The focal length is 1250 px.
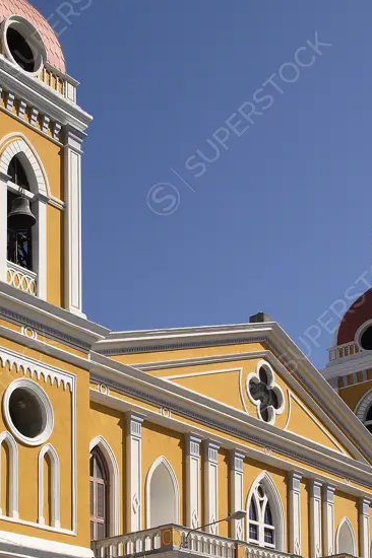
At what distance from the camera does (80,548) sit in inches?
1062

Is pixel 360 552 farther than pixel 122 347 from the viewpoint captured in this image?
Yes

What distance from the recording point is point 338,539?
38525mm

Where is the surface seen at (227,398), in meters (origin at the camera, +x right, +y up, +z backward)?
(1.14, -3.31, -34.51)

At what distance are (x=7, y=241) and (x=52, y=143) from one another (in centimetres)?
312

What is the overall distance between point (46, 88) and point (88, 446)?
8.36 metres

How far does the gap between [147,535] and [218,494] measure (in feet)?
19.8

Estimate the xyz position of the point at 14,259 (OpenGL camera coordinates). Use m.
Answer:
(-3.83, 0.44, -27.81)

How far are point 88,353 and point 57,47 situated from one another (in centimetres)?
773

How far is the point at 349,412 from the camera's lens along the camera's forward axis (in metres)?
39.4

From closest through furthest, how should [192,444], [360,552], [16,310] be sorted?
[16,310] → [192,444] → [360,552]

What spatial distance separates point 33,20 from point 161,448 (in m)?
11.1

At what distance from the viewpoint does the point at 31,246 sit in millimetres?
28264

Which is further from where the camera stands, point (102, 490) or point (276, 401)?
point (276, 401)

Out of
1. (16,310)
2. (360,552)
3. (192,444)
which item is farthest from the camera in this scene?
(360,552)

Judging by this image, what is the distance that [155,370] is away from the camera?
32.0 meters

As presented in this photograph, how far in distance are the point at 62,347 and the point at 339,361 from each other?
20002 millimetres

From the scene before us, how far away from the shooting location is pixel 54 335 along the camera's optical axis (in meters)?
27.5

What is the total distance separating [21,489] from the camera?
85.0 ft

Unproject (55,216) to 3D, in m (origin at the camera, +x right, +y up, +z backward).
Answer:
(-3.04, 1.45, -28.99)

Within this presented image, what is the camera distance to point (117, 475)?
30057 millimetres

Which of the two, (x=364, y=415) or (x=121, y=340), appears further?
(x=364, y=415)

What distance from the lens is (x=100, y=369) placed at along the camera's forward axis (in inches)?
1170
